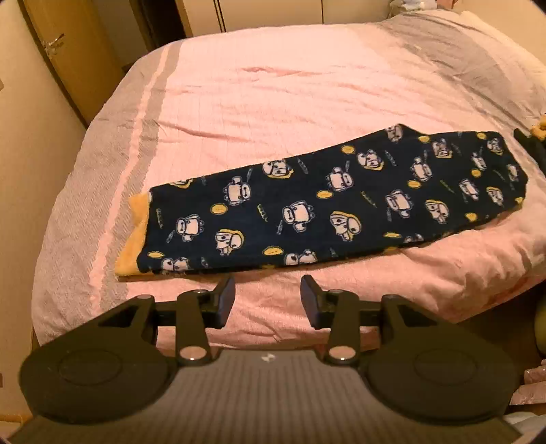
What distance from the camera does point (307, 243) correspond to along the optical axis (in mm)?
410

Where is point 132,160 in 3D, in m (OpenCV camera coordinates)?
(-0.386, -0.169, 0.633)

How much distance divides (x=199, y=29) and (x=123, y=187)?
1925mm

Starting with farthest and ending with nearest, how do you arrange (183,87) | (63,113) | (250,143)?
(63,113), (183,87), (250,143)

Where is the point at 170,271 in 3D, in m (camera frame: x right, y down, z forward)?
(-0.168, 0.087, 0.409)

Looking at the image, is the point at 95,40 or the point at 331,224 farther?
the point at 95,40

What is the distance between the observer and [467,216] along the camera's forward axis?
40.3 centimetres

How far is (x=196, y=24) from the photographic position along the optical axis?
162.8 centimetres

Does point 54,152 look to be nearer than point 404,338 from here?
No

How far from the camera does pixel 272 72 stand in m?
0.80

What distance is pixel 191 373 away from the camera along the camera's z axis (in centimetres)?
5.3

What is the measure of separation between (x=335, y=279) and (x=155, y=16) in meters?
3.38

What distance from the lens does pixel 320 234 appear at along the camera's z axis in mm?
417

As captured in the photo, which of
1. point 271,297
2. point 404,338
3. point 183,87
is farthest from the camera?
point 183,87

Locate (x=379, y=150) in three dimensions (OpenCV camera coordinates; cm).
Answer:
(24.8, -15.8, 51.8)

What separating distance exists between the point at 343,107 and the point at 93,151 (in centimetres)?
81.1

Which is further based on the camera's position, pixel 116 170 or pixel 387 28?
pixel 387 28

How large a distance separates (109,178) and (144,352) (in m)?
0.70

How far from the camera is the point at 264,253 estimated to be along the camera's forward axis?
40.9cm

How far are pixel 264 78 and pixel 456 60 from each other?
2.857 ft

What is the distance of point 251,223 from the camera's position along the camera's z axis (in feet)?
1.49

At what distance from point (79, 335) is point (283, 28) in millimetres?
1496

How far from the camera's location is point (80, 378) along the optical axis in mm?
40
